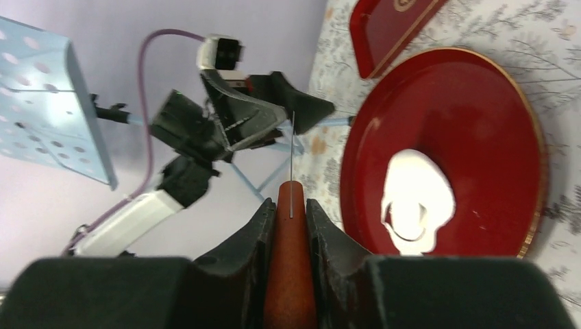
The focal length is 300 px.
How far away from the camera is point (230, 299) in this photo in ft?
0.166

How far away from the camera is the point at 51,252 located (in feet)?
2.507

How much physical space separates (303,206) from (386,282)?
0.105 meters

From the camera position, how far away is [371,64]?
19.07 inches

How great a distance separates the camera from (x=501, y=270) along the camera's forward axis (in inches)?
1.29

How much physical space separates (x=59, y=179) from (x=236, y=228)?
0.474 meters

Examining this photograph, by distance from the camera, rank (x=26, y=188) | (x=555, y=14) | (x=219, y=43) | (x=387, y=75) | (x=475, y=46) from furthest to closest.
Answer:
(x=26, y=188) → (x=387, y=75) → (x=219, y=43) → (x=475, y=46) → (x=555, y=14)

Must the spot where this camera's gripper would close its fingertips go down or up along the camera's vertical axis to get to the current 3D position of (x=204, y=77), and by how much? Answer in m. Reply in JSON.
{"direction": "up", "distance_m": 0.122}

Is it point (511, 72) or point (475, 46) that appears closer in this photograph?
point (511, 72)

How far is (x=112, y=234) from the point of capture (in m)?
0.452

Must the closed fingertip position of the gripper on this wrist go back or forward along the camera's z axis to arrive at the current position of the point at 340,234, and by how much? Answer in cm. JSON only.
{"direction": "back", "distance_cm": 5.4}

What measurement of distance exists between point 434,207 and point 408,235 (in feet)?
0.186

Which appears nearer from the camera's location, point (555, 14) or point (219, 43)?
point (555, 14)

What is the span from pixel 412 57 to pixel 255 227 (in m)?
0.351

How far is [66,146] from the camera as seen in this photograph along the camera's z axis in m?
0.586

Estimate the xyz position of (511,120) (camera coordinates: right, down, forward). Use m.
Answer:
(0.198, -0.043, 0.267)

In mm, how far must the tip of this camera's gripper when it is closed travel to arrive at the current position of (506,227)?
225

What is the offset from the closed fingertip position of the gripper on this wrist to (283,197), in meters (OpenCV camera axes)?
(-0.004, -0.004, -0.008)

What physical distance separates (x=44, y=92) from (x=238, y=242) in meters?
0.556

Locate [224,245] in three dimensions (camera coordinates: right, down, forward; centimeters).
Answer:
(-2.1, 2.3, 8.8)

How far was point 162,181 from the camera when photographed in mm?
446

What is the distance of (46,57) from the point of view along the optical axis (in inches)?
16.18

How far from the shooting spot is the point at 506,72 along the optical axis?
9.91 inches

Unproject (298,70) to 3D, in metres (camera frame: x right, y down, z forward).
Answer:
(0.014, -0.265, 0.811)

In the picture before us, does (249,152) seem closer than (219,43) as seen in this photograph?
No

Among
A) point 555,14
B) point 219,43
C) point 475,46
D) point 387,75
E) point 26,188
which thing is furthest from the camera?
point 26,188

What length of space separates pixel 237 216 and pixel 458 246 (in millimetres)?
702
